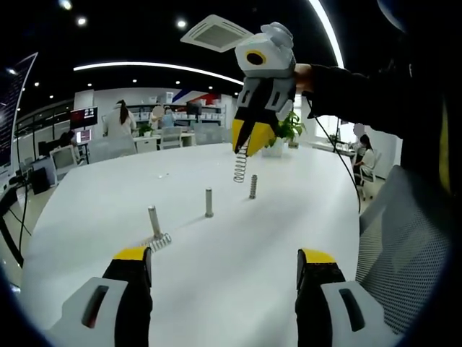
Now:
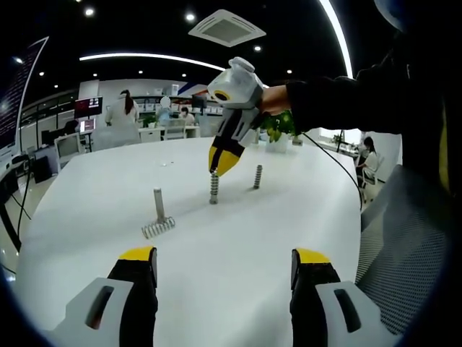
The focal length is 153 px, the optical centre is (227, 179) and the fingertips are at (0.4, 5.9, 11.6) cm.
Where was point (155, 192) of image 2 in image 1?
[150, 210]
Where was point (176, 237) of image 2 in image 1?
[173, 253]
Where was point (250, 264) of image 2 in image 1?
[248, 276]
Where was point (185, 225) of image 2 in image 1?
[181, 240]
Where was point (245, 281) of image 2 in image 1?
[243, 293]
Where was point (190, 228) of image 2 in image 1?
[187, 242]
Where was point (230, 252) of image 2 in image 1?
[227, 266]
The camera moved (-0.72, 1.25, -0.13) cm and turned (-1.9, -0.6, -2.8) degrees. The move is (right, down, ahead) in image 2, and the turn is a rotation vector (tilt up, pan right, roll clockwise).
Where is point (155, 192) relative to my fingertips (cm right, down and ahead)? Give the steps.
Match in image 1: (150, 210)
Lens distortion: small
Corrected for the turn = (150, 210) rotated by (1.9, 0.6, 2.8) degrees = (151, 201)
Disparity in y = 201 − 192 = 9 px, too small to triangulate
Depth ≈ 20.1 cm
Right of the camera ≈ -10.3 cm
Down from the camera ≈ 1.9 cm
Offset = (right, down, depth) − fingertips = (-10.3, 1.9, 20.1) − (0.4, 5.9, 11.6) = (-10.7, -4.0, 8.5) cm
Between the fingers? no
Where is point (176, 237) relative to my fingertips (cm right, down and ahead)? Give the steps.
Match in image 1: (173, 253)
Lens distortion: too large to triangulate
Depth ≈ 19.7 cm
Right of the camera ≈ -7.2 cm
Down from the camera ≈ 8.1 cm
Offset = (right, down, depth) − fingertips = (-7.2, 8.1, 19.7) − (0.4, 5.9, 11.6) = (-7.6, 2.2, 8.1) cm
Between the fingers? no
